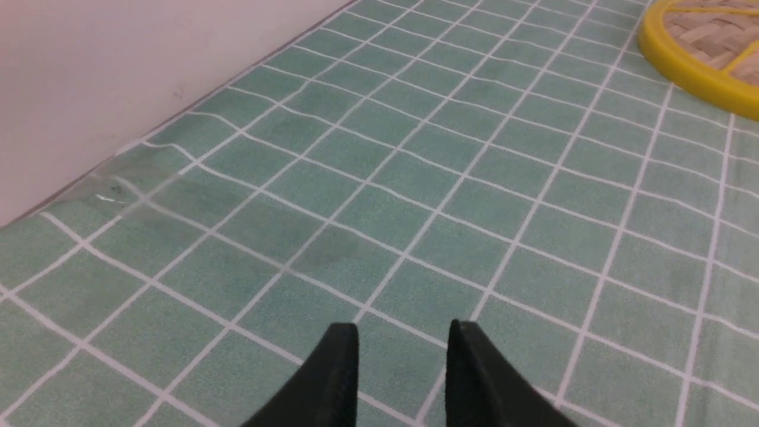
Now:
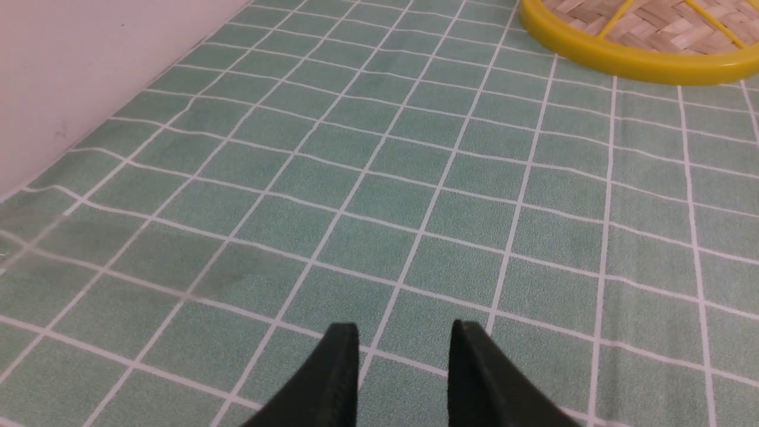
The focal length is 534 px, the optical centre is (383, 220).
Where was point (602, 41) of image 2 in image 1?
[725, 77]
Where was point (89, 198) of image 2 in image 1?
[203, 161]
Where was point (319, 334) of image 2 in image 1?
[406, 326]
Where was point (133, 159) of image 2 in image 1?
[246, 130]
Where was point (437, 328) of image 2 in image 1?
[524, 340]
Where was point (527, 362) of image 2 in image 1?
[615, 390]
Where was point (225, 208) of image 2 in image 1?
[327, 191]
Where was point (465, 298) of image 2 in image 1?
[556, 316]
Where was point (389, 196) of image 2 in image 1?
[487, 202]
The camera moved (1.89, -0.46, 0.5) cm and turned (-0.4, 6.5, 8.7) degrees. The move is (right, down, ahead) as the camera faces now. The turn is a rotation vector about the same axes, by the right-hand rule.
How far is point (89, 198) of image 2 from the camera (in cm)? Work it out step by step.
In image 1: (203, 161)
Lens distortion: small
Without the rotation = (203, 161) rotated by (0.4, -6.5, -8.7) degrees = (125, 188)
Parallax in x = 125 - 89 = 36 px
Pixels from centre = 125 - 383 = -258 px
Depth = (focal length · move right - pixels from centre · move ahead) / parallax = (534 · 1.89 - (-258) · 0.5) / 36 = (1009.26 - (-129)) / 36 = 1138.26 / 36 = 31.6 cm
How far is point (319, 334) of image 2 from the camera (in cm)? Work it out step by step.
In image 1: (406, 326)
Lens distortion: small
Without the rotation = (406, 326) rotated by (0.4, -6.5, -8.7) degrees = (361, 322)
Parallax in x = 361 - 319 = 42 px
Pixels from centre = 361 - 383 = -22 px
Depth = (focal length · move right - pixels from centre · move ahead) / parallax = (534 · 1.89 - (-22) · 0.5) / 42 = (1009.26 - (-11)) / 42 = 1020.26 / 42 = 24.3 cm
